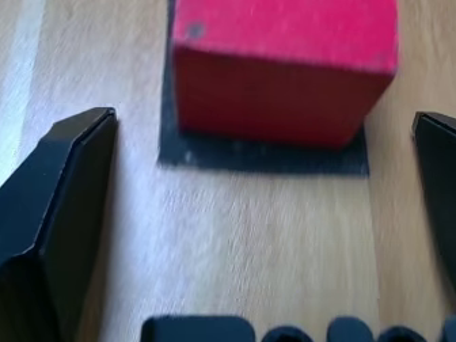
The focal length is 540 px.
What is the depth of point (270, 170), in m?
0.12
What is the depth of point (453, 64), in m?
0.14
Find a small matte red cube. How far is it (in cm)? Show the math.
Position in the image: (284, 35)
Opposite edges: (177, 3), (396, 30)
Size in pixels = sqrt((396 - 177)**2 + (30 - 3)**2) = 221 px
Physical size ~ 3.9 cm
Depth = focal length * physical size / size in pixels = 540 * 3.9 / 221 = 9.5 cm
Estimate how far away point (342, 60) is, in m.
0.09
